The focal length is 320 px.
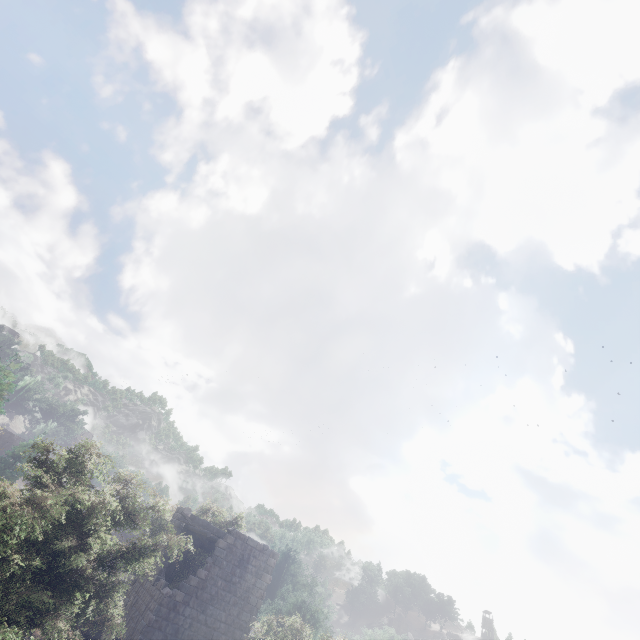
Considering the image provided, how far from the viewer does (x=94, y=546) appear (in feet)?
31.9

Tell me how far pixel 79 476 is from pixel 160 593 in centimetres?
1053

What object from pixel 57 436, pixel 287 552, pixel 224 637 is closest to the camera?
pixel 224 637

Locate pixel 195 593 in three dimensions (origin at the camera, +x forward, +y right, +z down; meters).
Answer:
(18.09, -7.04, 15.46)

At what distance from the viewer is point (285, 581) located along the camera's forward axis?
41344mm

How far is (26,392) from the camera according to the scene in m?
70.2

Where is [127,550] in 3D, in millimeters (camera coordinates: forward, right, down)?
(11719, -7050, 8441)

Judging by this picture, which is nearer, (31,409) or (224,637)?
(224,637)

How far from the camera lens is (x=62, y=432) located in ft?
211

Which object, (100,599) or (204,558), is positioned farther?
(204,558)

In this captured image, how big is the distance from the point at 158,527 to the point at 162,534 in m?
17.0

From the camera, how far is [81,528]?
33.6 ft

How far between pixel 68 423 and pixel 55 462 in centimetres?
8510

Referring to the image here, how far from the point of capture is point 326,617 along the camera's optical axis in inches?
1109

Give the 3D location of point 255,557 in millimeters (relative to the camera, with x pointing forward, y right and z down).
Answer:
(20672, -4167, 15342)

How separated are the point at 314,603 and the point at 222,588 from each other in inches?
641

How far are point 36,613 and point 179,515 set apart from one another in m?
14.0

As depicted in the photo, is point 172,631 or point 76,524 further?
point 172,631

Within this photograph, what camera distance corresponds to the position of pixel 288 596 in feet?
98.8

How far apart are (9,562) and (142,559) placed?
511 centimetres

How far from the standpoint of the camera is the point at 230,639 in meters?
18.3

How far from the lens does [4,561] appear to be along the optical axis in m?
8.10

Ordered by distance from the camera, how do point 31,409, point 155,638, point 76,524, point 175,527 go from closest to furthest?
point 76,524 < point 155,638 < point 175,527 < point 31,409
